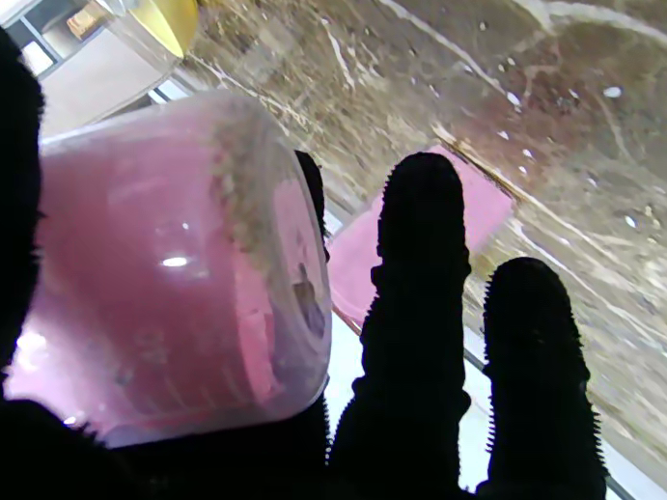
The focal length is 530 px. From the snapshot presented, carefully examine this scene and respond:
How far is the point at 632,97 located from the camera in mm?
180

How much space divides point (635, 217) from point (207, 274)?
200 mm

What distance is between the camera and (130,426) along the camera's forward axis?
9.1 cm

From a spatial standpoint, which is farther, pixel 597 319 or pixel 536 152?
pixel 597 319

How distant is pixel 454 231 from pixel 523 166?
144 mm

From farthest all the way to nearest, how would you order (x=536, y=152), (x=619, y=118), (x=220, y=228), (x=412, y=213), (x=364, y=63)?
(x=364, y=63), (x=536, y=152), (x=619, y=118), (x=412, y=213), (x=220, y=228)

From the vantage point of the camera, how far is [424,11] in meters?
0.216

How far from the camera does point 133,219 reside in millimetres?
80

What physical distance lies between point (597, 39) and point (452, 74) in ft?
0.240

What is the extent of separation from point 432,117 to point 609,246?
98 millimetres

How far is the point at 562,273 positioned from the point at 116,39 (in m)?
0.853

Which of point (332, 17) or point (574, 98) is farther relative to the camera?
point (332, 17)

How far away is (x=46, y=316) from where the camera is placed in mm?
83

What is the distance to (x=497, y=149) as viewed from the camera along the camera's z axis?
0.260 m

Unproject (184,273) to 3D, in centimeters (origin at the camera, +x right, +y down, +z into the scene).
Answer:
(-2.4, 0.4, 8.1)

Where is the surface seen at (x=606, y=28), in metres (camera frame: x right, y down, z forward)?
(0.078, -0.065, 0.166)

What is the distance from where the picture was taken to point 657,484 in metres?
0.490

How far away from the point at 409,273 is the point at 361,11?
0.553 ft

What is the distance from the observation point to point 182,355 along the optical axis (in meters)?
0.086

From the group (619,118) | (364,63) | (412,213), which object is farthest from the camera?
(364,63)

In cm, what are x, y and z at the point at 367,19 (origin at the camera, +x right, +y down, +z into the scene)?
(1.5, -10.9, 25.0)

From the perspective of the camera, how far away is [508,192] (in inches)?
11.18

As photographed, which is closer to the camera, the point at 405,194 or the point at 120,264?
the point at 120,264
